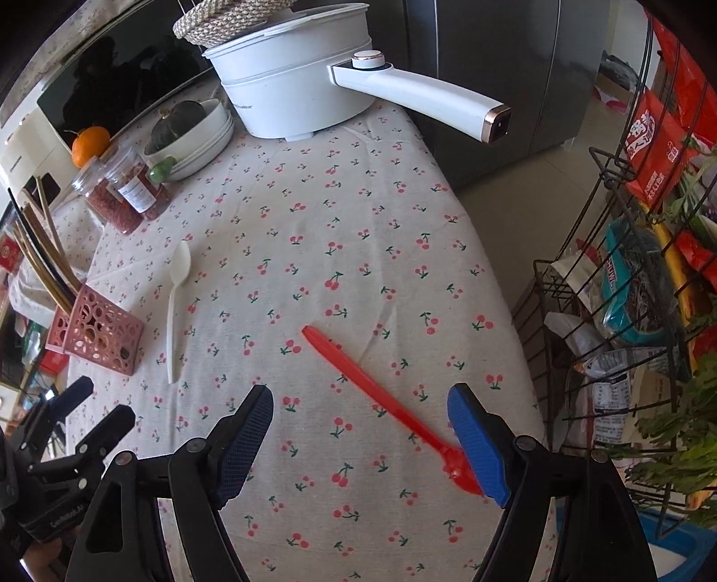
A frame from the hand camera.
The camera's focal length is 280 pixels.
What's nearer the camera in this picture, the spot at (441, 194) or the spot at (243, 128)? Reply in plain English.

That would be the spot at (441, 194).

What's nearer the camera in this picture, the spot at (213, 276) or the spot at (284, 322)? Reply in plain English.

That would be the spot at (284, 322).

What's nearer the camera in this picture, the spot at (246, 138) or the spot at (318, 405)? Reply in plain English.

That would be the spot at (318, 405).

